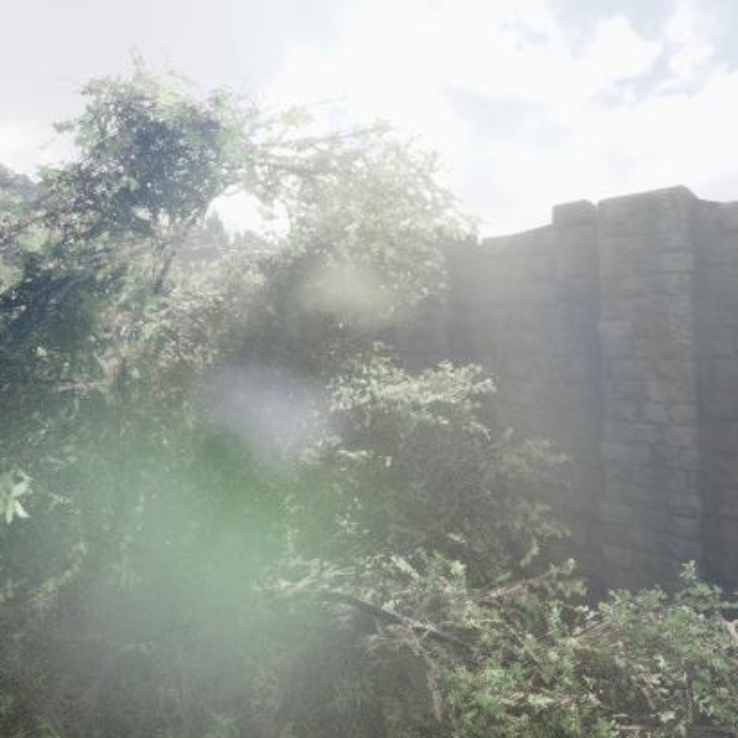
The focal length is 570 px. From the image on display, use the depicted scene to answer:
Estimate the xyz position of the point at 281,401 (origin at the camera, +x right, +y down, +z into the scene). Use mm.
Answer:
(-681, 239, 4361)

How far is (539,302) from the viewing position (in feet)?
36.1

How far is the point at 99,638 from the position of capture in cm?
315

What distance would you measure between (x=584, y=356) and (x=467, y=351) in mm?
2338

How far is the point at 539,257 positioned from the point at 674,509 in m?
4.78

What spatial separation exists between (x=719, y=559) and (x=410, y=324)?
662cm

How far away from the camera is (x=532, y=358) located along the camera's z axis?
11.1 m

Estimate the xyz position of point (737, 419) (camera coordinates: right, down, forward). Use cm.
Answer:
(540, 71, 903)

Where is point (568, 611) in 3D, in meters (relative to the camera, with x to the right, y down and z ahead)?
(3.44, 4.21, 10.59)

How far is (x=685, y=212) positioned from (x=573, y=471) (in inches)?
181

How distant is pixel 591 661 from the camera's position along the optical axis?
3.26m

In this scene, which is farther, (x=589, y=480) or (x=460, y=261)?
(x=460, y=261)

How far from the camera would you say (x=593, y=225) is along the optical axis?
1037 centimetres

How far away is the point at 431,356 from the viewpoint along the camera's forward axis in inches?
476

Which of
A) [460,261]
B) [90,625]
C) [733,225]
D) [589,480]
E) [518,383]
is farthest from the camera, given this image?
[460,261]

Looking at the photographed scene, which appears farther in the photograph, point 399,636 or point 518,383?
point 518,383

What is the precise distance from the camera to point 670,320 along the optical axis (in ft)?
30.3

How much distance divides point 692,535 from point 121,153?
9.50m

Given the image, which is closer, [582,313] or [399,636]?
[399,636]

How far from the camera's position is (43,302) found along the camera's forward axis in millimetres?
3036

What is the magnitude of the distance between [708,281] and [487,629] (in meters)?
7.93

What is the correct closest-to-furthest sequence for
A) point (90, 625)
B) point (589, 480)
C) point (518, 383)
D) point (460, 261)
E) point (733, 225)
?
1. point (90, 625)
2. point (733, 225)
3. point (589, 480)
4. point (518, 383)
5. point (460, 261)

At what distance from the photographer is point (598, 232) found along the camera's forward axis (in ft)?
32.6
